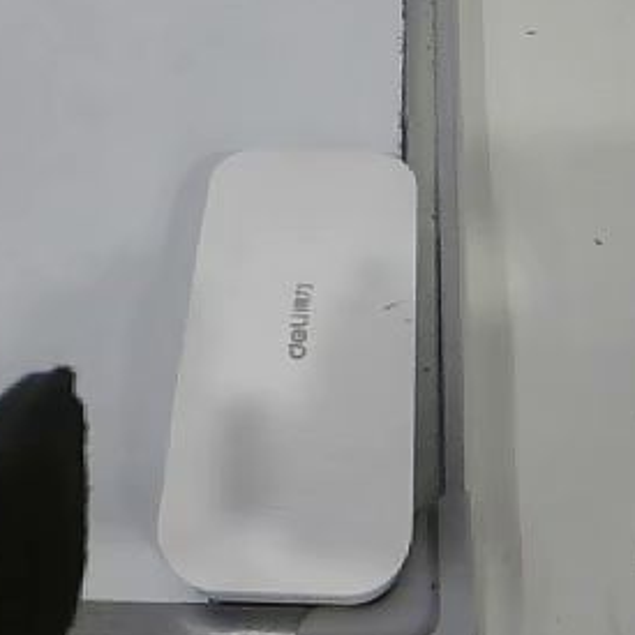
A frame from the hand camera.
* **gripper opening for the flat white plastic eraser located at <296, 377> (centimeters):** 6.0
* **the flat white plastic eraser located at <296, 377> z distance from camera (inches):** 11.2
